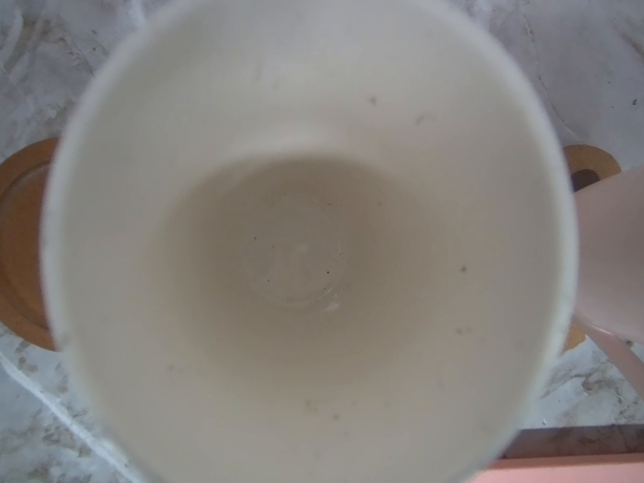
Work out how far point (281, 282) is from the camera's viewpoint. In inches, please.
Approx. 5.4 in.
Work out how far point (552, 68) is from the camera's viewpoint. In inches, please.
Approx. 7.3 in.
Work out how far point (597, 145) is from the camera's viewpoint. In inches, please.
Approx. 7.4 in.
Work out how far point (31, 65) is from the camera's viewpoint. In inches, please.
Approx. 5.8 in.
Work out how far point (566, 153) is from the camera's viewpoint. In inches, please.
Approx. 7.1 in.
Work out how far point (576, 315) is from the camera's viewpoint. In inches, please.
Approx. 5.9 in.
